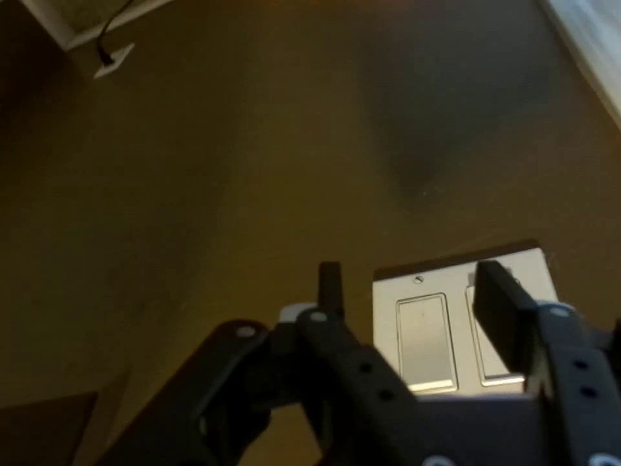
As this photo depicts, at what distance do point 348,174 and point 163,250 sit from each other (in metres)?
0.209

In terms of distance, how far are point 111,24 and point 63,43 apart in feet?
0.523

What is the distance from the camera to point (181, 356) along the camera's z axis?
0.393 m

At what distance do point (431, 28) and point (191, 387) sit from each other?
20.98 inches

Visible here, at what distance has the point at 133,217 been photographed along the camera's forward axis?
561mm

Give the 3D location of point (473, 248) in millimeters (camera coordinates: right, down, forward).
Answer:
(112, 11, 325)

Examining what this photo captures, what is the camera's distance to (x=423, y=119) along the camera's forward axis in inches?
17.18

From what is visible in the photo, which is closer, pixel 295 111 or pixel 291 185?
pixel 291 185

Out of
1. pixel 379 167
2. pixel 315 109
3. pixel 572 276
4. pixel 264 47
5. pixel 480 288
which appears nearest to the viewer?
pixel 480 288

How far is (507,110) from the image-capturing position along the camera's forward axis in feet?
1.295

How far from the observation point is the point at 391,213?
1.252ft

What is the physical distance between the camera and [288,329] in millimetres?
128

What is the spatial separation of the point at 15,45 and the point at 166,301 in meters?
1.056

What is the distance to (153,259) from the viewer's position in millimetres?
491

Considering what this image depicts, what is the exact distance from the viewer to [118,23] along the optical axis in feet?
3.952

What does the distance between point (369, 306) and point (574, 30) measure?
31.0 cm

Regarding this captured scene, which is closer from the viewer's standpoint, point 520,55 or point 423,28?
point 520,55

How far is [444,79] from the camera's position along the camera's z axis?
461 mm

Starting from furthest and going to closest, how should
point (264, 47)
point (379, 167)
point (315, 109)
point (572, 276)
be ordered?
point (264, 47) → point (315, 109) → point (379, 167) → point (572, 276)

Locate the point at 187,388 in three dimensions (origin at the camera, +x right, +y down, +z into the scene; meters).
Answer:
(-0.025, 0.032, 0.098)

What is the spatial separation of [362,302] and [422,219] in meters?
0.081

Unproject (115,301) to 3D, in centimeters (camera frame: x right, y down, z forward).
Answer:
(-19.3, 6.8, 47.5)

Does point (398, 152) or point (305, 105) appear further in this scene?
point (305, 105)
